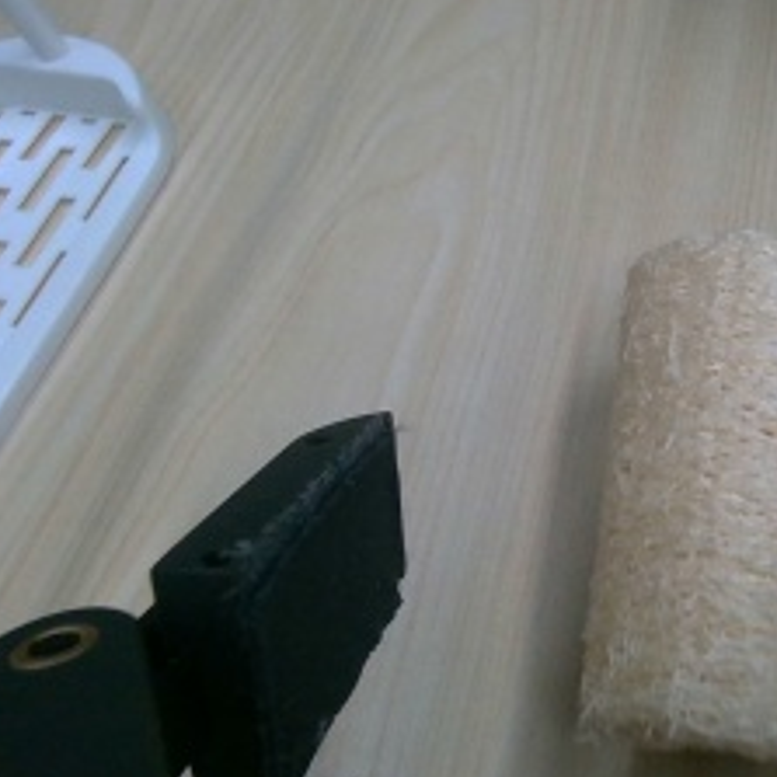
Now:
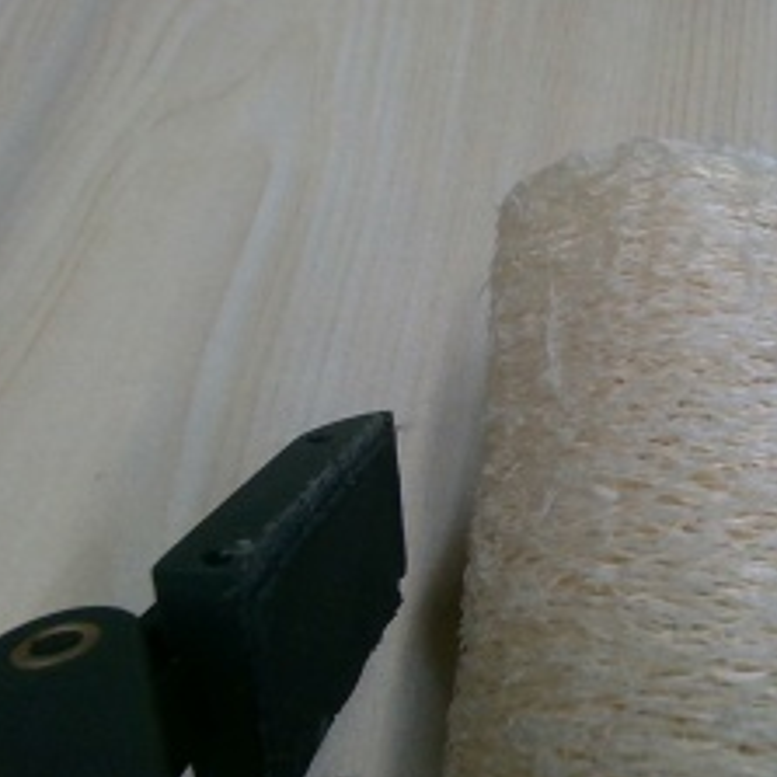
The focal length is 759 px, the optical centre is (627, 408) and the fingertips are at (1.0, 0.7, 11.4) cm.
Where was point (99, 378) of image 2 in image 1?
[314, 377]
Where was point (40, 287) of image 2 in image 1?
[273, 311]
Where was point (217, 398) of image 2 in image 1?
[401, 398]
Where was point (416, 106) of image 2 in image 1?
[548, 197]
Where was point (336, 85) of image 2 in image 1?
[489, 179]
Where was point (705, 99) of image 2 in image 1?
[763, 203]
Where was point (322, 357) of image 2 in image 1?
[476, 371]
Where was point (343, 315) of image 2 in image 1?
[491, 344]
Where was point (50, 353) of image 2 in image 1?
[280, 358]
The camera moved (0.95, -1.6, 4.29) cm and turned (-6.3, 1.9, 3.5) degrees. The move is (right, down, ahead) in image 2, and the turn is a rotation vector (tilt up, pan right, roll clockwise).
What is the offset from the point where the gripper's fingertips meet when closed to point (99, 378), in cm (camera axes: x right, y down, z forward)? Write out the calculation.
In image 1: (314, 377)
Lens distortion: small
Corrected for the turn = (314, 377) rotated by (6.3, -1.9, -3.5) degrees = (277, 312)
Disparity in x = 277 - 99 = 178 px
Pixels from centre = 277 - 627 = -350 px
Depth = (focal length * move right - pixels from centre * move ahead) / disparity = (759 * 0.95 - (-350) * 4.29) / 178 = (721.05 - (-1501.5)) / 178 = 2222.55 / 178 = 12.5 cm
Right of the camera = (x - centre x) * depth / focal length = (99 - 627) * 12.5 / 759 = -8.7 cm
Down from the camera = (y - centre y) * depth / focal length = (378 - 408) * 12.5 / 759 = -0.5 cm
From the fingertips = (right, down, depth) - fingertips = (-8.7, -0.5, 12.5) - (1.0, 0.7, 11.4) = (-9.7, -1.2, 1.1) cm
Would closing now pinch that exact spot? no
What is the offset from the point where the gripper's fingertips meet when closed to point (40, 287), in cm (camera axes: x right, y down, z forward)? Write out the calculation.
In image 1: (273, 311)
Lens distortion: small
Corrected for the turn = (273, 311) rotated by (6.3, -1.9, -3.5) degrees = (227, 246)
Disparity in x = 227 - 40 = 187 px
Pixels from centre = 227 - 627 = -400 px
Depth = (focal length * move right - pixels from centre * move ahead) / disparity = (759 * 0.95 - (-400) * 4.29) / 187 = (721.05 - (-1716)) / 187 = 2437.05 / 187 = 13.0 cm
Right of the camera = (x - centre x) * depth / focal length = (40 - 627) * 13.0 / 759 = -10.1 cm
Down from the camera = (y - centre y) * depth / focal length = (287 - 408) * 13.0 / 759 = -2.1 cm
From the fingertips = (right, down, depth) - fingertips = (-10.1, -2.1, 13.0) - (1.0, 0.7, 11.4) = (-11.1, -2.8, 1.6) cm
Would closing now pinch that exact spot? no
